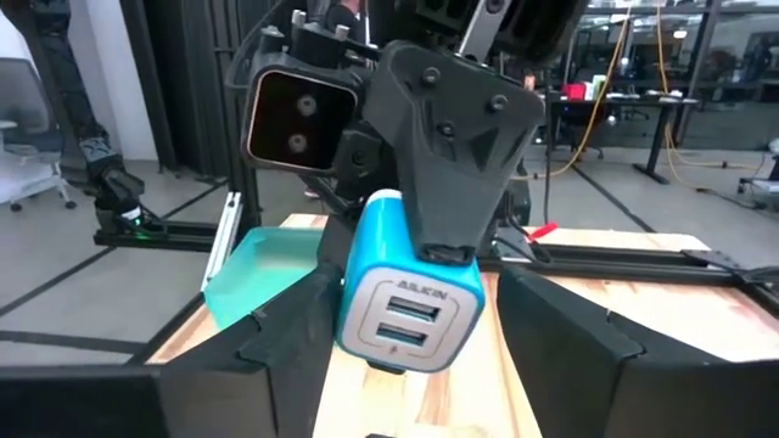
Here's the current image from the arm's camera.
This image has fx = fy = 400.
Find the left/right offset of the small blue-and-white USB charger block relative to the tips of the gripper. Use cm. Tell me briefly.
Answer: From here, 0.5cm left.
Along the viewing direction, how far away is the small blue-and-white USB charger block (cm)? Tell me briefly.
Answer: About 9.2cm from the camera.
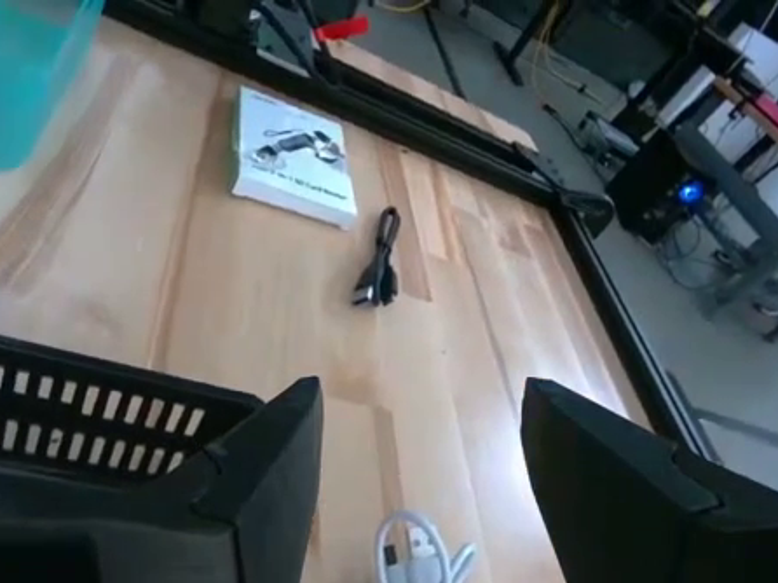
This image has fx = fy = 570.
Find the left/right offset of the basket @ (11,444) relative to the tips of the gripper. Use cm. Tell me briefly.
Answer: From here, 13.7cm left.
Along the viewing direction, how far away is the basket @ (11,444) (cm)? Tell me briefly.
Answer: About 19.2cm from the camera.
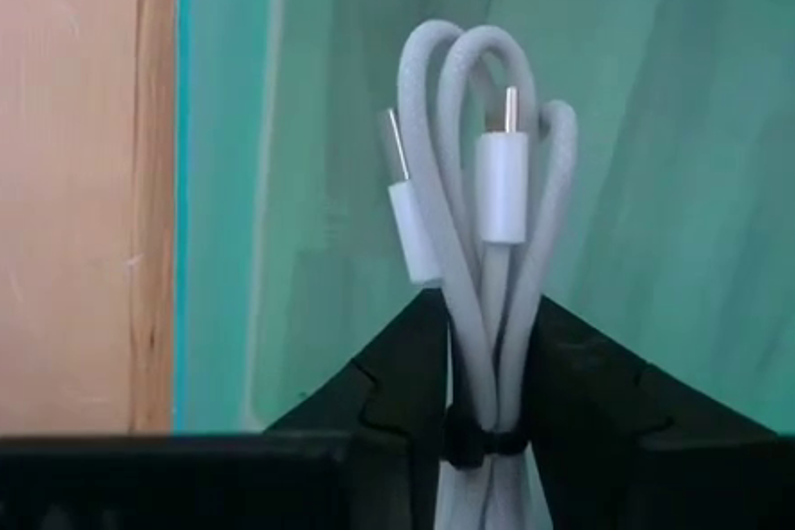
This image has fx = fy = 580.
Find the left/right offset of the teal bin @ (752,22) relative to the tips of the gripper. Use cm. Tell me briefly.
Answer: From here, 8.5cm right.
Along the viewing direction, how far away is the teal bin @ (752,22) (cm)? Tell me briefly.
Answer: About 17.0cm from the camera.
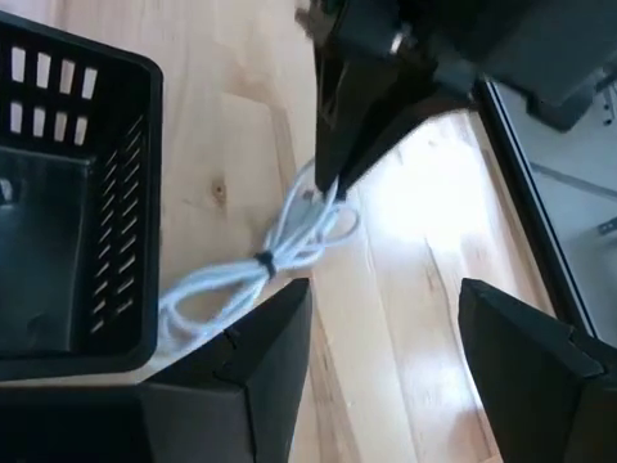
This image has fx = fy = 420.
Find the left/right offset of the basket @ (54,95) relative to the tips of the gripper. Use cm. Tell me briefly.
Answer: From here, 12.0cm left.
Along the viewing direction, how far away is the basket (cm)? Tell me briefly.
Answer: About 15.1cm from the camera.
